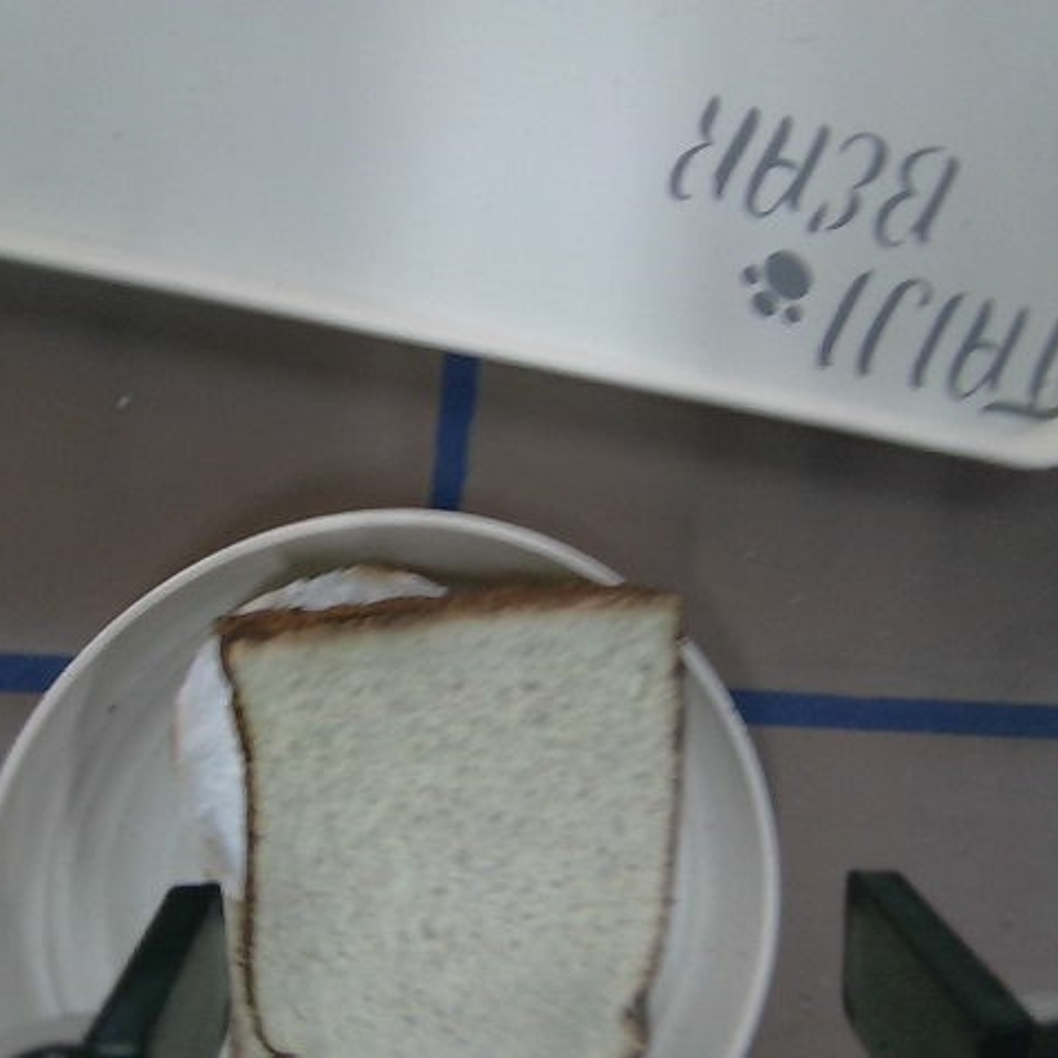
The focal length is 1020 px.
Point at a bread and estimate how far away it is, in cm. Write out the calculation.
Location: (463, 754)
Opposite edges: (248, 830), (677, 820)
Apparent size = sqrt((677 - 248)^2 + (830 - 820)^2) = 429 px
Real size: about 9.8 cm
Distance = focal length * real size / apparent size = 1020 * 9.8 / 429 = 23.3 cm
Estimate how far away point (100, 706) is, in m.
0.24
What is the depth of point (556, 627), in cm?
22.8
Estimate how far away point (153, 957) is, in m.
0.12
